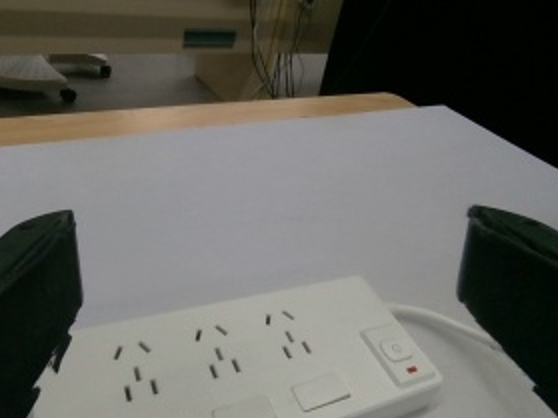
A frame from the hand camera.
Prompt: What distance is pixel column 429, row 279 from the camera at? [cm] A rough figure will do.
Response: 37 centimetres.

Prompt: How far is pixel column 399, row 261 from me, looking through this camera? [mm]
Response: 377 millimetres.

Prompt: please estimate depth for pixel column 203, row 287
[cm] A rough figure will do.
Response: 30 centimetres.

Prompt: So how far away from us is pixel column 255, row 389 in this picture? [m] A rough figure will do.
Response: 0.22 metres.

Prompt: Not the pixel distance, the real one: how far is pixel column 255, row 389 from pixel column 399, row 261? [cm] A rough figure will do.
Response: 20 centimetres.

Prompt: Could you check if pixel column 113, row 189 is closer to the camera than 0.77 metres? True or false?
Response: True.

